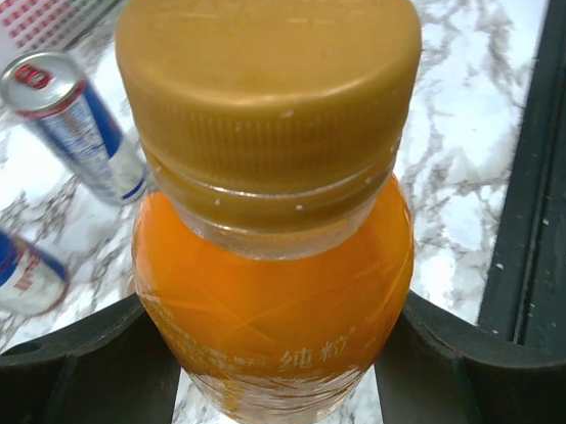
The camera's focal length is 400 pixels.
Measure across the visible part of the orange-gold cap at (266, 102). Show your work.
True span ≈ 3.3 cm
Opposite edges: (130, 102), (408, 102)
Apparent span = 408 - 130 = 278 px
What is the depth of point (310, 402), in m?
0.10
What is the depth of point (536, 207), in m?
0.37
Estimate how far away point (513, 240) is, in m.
0.35
